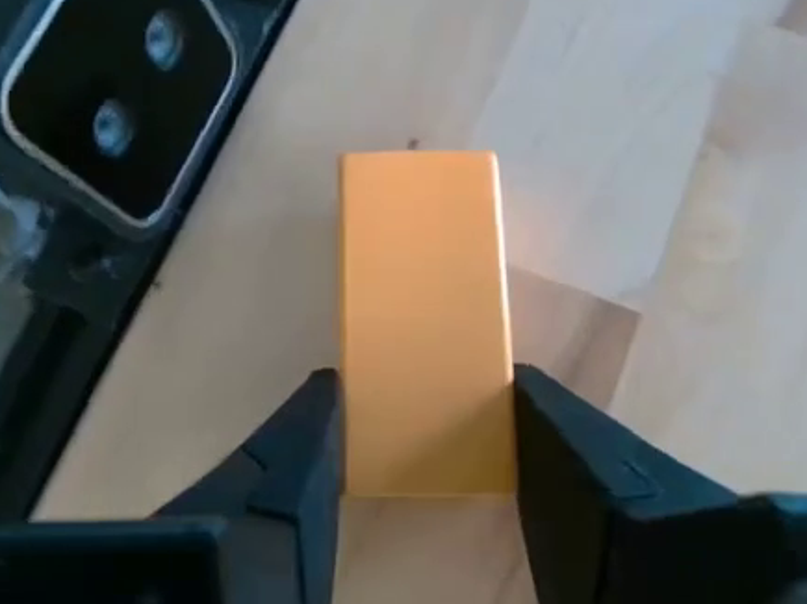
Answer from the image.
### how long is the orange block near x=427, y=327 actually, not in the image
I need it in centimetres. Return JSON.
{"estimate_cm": 5.7}

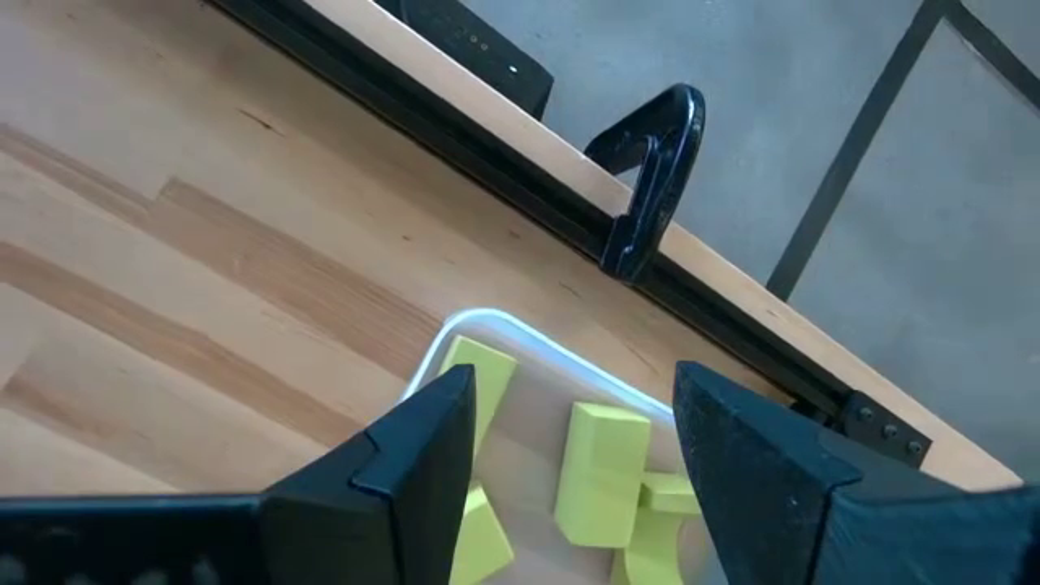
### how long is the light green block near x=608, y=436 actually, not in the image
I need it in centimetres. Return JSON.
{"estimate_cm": 6.6}

